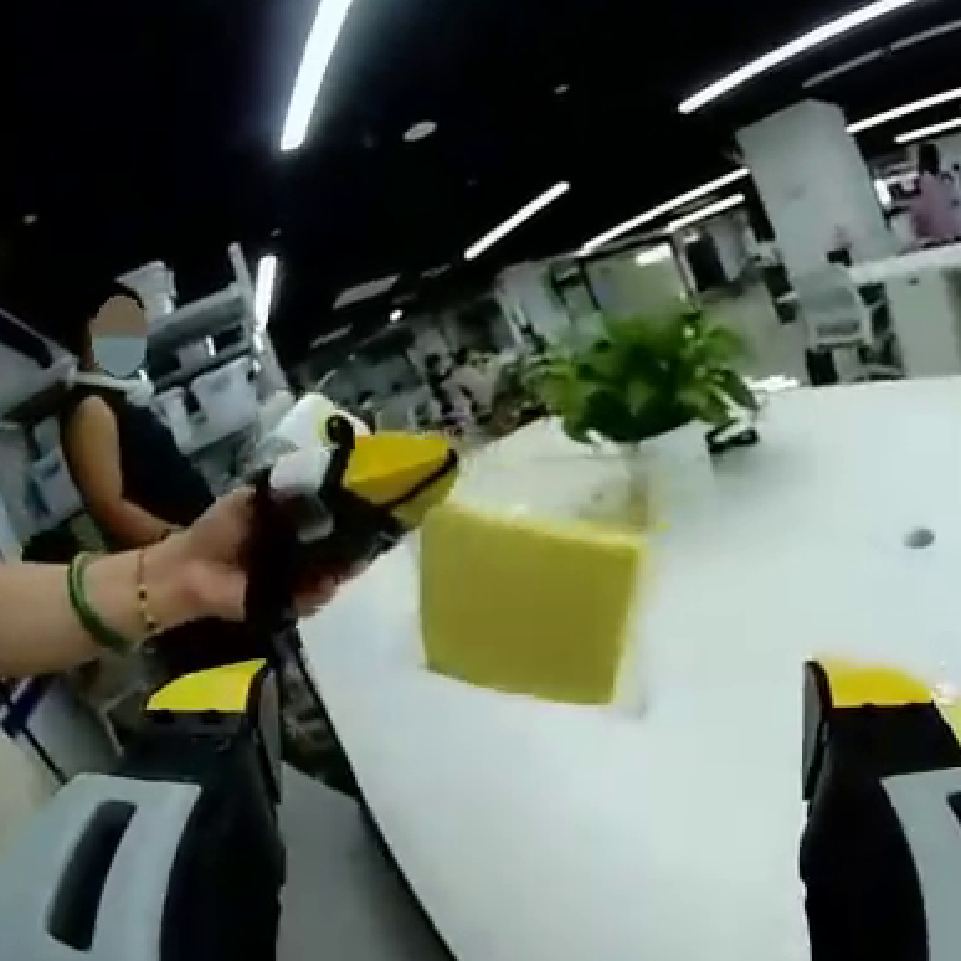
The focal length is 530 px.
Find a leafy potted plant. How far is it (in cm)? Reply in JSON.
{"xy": [659, 381], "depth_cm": 78.1}
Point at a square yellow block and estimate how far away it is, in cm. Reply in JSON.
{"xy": [525, 604], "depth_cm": 18.0}
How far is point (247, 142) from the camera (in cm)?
246.8
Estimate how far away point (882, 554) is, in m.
0.486
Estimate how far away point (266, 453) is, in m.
0.280
